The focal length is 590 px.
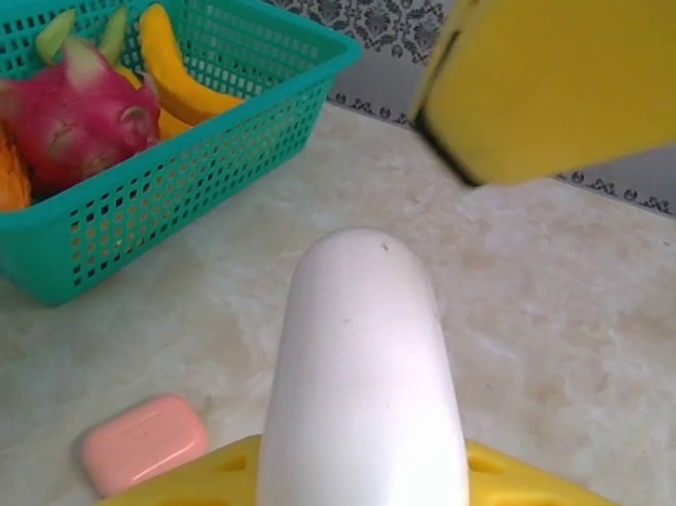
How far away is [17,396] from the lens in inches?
13.21

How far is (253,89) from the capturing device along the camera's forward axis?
0.569 m

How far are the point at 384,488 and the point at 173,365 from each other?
1.087ft

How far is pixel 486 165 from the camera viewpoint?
2.83 inches

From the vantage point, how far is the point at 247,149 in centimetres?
45.5

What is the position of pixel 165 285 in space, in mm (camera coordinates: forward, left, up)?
(413, 121, -23)

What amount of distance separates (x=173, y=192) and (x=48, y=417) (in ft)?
0.531

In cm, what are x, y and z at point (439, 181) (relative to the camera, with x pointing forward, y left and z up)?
(55.1, -9.6, 6.7)

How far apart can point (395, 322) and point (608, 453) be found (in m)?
0.340

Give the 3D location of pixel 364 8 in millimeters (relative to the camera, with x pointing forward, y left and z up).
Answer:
(651, -30, 273)

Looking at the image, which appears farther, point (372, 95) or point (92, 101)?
point (372, 95)

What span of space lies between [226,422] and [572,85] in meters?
0.314

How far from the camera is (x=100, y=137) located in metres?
0.402

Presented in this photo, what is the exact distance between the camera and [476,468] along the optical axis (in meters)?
0.076

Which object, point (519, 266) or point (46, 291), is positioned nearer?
point (46, 291)

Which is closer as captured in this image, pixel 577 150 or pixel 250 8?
pixel 577 150

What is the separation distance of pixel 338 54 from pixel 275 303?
23.5 cm

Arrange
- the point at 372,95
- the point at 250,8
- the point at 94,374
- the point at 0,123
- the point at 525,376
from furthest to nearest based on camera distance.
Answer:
1. the point at 372,95
2. the point at 250,8
3. the point at 0,123
4. the point at 525,376
5. the point at 94,374

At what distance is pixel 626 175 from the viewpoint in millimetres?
627

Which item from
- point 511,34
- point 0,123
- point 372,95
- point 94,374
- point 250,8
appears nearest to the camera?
point 511,34

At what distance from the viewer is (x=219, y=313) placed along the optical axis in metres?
0.399

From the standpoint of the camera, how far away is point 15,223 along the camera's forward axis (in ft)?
0.960

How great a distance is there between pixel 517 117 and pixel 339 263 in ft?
0.099
